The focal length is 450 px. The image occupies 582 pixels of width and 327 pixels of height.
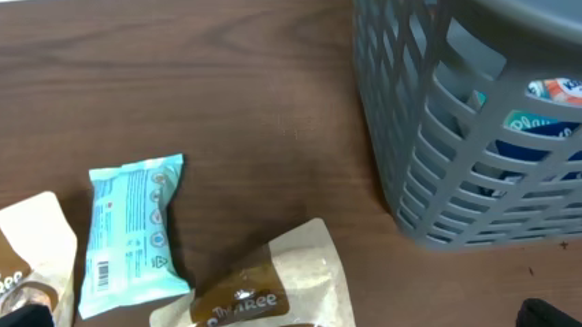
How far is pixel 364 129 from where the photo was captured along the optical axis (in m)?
0.431

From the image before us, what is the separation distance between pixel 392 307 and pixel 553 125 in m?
0.212

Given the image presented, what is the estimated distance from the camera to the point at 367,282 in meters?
0.356

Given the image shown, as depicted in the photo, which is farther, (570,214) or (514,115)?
(570,214)

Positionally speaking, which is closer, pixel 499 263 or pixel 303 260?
pixel 303 260

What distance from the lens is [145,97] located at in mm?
454

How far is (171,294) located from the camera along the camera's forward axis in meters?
0.334

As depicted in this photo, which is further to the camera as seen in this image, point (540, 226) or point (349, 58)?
point (349, 58)

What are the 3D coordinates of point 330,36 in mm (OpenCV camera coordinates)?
(43, -140, 495)

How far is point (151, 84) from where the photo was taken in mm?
464

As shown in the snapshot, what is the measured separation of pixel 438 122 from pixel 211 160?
0.251 meters

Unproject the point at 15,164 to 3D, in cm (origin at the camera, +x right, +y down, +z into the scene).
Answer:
(-26.7, 0.1, 41.4)

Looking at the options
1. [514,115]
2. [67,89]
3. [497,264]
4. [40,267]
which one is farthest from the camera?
[67,89]

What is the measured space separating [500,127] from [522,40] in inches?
2.02

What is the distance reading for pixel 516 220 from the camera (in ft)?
0.920

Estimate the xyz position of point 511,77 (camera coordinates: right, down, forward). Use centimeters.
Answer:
(7.4, -2.9, 15.5)

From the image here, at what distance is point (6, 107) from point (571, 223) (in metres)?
0.513

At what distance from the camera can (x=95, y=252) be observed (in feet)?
1.109

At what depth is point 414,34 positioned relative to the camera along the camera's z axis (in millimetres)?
209

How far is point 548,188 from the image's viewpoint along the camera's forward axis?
22.3 cm

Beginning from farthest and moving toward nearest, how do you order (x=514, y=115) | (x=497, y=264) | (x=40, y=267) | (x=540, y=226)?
(x=497, y=264) > (x=40, y=267) > (x=540, y=226) > (x=514, y=115)

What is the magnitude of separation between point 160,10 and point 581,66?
478 mm

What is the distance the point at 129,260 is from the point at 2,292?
0.099 metres
